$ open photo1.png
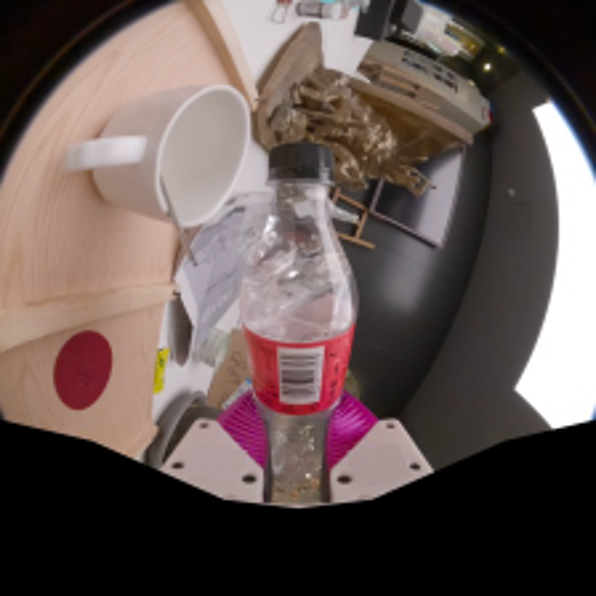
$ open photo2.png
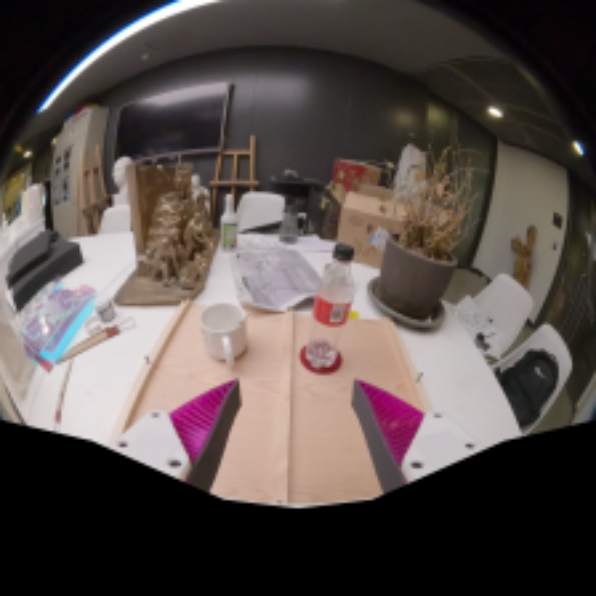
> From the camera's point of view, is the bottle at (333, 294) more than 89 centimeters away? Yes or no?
No
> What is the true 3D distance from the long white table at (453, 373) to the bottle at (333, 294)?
It comes to 39.3 centimeters.
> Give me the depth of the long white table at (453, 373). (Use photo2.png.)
It's about 45.7 centimeters away.
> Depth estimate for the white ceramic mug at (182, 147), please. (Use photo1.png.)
Roughly 13.6 centimeters from the viewpoint.
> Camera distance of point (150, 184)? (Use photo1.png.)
Roughly 7.7 centimeters from the viewpoint.
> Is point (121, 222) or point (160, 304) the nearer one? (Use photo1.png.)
The closer one is point (121, 222).
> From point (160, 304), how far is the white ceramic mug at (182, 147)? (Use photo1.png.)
20.0 centimeters
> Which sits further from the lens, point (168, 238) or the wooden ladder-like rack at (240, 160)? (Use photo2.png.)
The wooden ladder-like rack at (240, 160) is deeper.
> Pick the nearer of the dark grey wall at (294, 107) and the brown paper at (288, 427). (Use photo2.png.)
The brown paper, I think.
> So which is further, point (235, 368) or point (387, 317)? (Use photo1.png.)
Point (387, 317) is deeper.
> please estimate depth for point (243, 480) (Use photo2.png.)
Looks like 24.7 centimeters.
